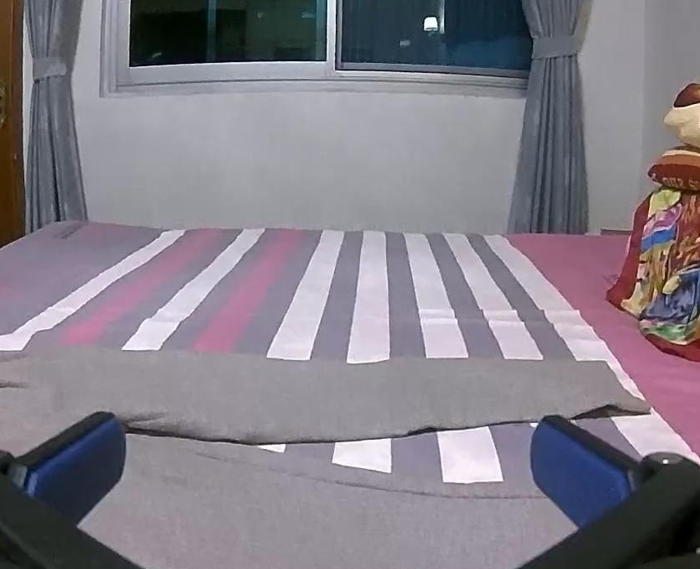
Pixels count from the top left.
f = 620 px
pixel <289, 196> distance from viewpoint:
7 ft.
pixel <681, 238>-pixel <514, 28> closer to camera:
Pixel <681, 238>.
camera range to pixel <118, 115>:
7 ft.
camera-to-pixel <290, 12> distance:
7 ft.
pixel <265, 158> distance to camera:
7 ft.
pixel <469, 67> distance to camera:
7 ft.
